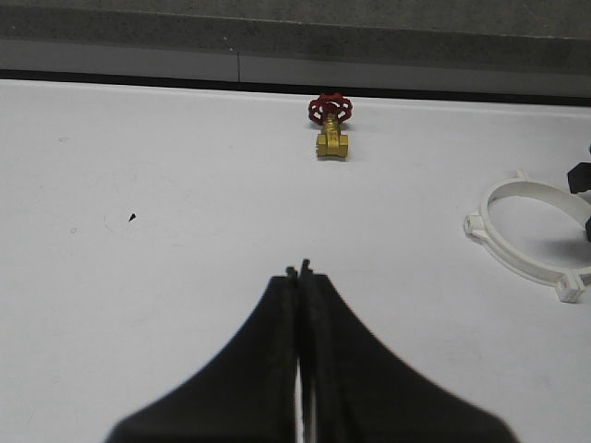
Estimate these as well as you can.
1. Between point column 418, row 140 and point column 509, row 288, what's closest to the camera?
Point column 509, row 288.
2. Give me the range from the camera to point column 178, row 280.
About 39 centimeters.
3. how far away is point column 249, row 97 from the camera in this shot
About 59 centimeters.
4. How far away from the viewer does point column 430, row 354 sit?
About 35 centimeters.
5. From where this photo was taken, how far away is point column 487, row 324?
About 37 centimeters.
